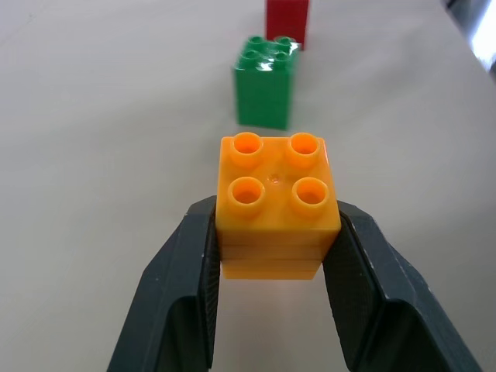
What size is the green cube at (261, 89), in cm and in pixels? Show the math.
Physical span ≈ 5.0 cm
Opposite edges: (257, 125), (268, 41)
Span in pixels = √((268 - 257)² + (125 - 41)²) = 85 px
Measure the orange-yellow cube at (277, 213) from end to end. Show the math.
Physical span ≈ 4.5 cm
Opposite edges: (277, 277), (279, 137)
Span in pixels = √((279 - 277)² + (277 - 137)²) = 140 px
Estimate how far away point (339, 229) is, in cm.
7.8
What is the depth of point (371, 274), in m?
0.064
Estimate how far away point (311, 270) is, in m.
0.097
